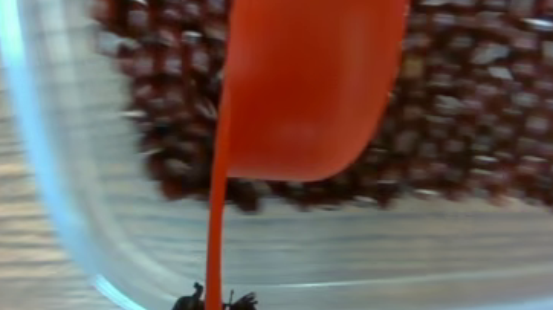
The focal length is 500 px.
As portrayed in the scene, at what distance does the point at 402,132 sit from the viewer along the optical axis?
144 mm

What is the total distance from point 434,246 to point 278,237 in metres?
0.06

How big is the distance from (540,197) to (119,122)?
0.13m

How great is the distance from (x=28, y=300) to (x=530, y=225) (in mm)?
201

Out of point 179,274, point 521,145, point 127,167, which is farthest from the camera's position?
point 179,274

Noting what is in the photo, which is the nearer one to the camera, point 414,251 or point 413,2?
point 413,2

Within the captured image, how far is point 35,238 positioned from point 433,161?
5.80 inches

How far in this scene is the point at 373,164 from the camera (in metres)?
0.14

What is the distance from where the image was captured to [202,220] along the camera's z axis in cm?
18.6

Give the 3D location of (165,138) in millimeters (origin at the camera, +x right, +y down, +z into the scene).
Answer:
(-30, -5, 131)

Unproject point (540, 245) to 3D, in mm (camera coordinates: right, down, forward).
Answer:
(100, 34, 200)

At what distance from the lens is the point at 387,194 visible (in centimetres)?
14.5

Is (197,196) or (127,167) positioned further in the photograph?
(127,167)

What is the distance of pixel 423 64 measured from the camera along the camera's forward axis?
0.14 meters

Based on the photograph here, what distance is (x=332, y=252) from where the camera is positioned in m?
0.20

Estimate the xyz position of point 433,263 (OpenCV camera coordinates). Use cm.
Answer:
(6.0, 4.2, 20.0)

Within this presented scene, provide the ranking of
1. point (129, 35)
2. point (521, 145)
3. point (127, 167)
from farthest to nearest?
point (127, 167) > point (521, 145) > point (129, 35)

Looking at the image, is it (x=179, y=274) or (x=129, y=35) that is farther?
(x=179, y=274)

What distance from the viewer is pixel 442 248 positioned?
19.8 cm

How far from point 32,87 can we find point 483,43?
141 mm

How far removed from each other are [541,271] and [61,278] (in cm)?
19.0

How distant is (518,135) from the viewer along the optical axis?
14.1 cm

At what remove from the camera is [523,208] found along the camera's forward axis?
0.19 m
